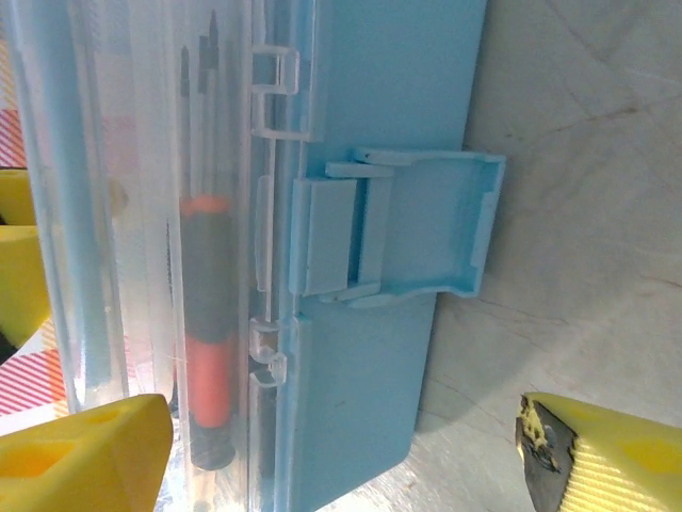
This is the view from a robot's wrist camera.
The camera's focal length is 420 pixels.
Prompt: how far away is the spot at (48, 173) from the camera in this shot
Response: roughly 9 centimetres

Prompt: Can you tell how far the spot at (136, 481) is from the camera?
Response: roughly 8 centimetres

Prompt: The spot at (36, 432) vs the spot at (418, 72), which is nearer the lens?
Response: the spot at (36, 432)

